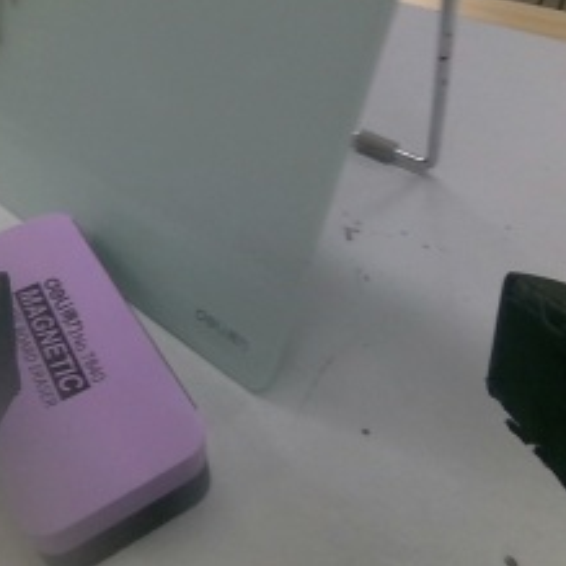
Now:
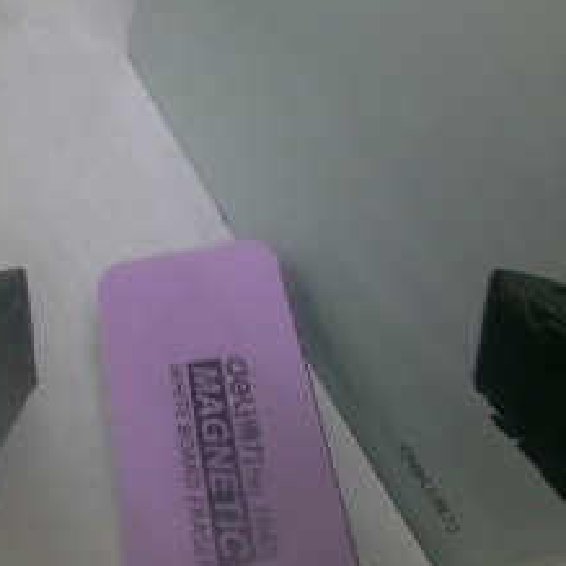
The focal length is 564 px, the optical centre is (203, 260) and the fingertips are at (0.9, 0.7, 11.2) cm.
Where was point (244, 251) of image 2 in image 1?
[43, 221]
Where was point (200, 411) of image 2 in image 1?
[29, 316]
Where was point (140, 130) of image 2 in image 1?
out of view
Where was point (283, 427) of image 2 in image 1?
[94, 305]
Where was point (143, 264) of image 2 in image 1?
out of view
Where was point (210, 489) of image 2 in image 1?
[46, 357]
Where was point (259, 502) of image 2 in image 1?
[85, 352]
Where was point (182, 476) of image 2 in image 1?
[22, 357]
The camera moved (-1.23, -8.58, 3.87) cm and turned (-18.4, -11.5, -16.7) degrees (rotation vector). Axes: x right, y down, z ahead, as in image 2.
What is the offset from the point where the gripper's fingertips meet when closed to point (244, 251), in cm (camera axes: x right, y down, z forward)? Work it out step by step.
Match in image 1: (43, 221)
Lens distortion: small
Corrected for the turn = (43, 221) rotated by (18.4, 11.5, 16.7) degrees = (197, 3)
Disparity in y = 3 - 251 = -248 px
Pixels from centre = 3 - 260 = -257 px
Depth = (focal length · move down - pixels from centre · move ahead) / disparity = (564 · (-8.58) - (-257) · 3.87) / (-248) = (-4839.12 - (-994.59)) / (-248) = -3844.53 / (-248) = 15.5 cm
Right of the camera = (x - centre x) · depth / focal length = (244 - 203) · 15.5 / 564 = 1.1 cm
Down from the camera = (y - centre y) · depth / focal length = (251 - 260) · 15.5 / 564 = -0.2 cm
Offset = (right, down, depth) - fingertips = (1.1, -0.2, 15.5) - (0.9, 0.7, 11.2) = (0.2, -0.9, 4.3) cm
Is that point where the fingertips would close? no
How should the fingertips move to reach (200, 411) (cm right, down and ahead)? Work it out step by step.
Match in image 1: (29, 316)
Lens distortion: small
Corrected for the turn = (29, 316) rotated by (18.4, 11.5, 16.7) degrees = (161, 100)
Disparity in y = 100 - 411 = -311 px
Pixels from centre = 100 - 260 = -160 px
Depth = (focal length · move down - pixels from centre · move ahead) / disparity = (564 · (-8.58) - (-160) · 3.87) / (-311) = (-4839.12 - (-619.2)) / (-311) = -4219.92 / (-311) = 13.6 cm
Right of the camera = (x - centre x) · depth / focal length = (200 - 203) · 13.6 / 564 = -0.1 cm
Down from the camera = (y - centre y) · depth / focal length = (411 - 260) · 13.6 / 564 = 3.6 cm
Offset = (right, down, depth) - fingertips = (-0.1, 3.6, 13.6) - (0.9, 0.7, 11.2) = (-1.0, 2.9, 2.4) cm
Is that point where the fingertips would close? no
